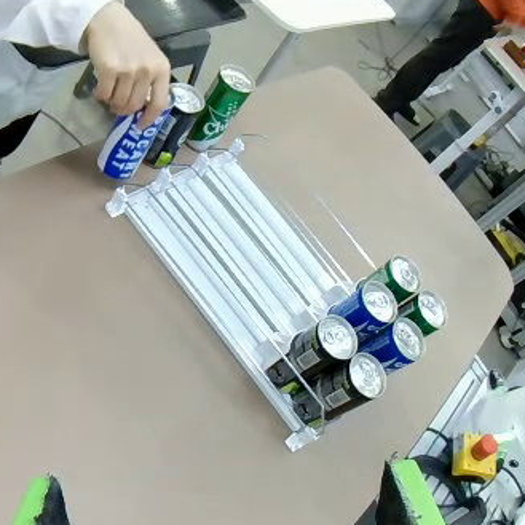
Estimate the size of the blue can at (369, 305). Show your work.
True span: about 6.0 cm
Endpoints: (351, 325), (387, 288)
Span in the image = sqrt((387 - 351)^2 + (325 - 288)^2) = 52 px
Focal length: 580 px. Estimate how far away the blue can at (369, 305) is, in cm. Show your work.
Depth = focal length * true span / span in the image = 580 * 6.0 / 52 = 66.9 cm
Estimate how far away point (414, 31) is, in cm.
349.3
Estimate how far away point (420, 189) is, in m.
1.027
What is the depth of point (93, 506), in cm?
55.1
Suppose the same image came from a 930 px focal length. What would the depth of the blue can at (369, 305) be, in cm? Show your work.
Depth = focal length * true span / span in the image = 930 * 6.0 / 52 = 107.3 cm
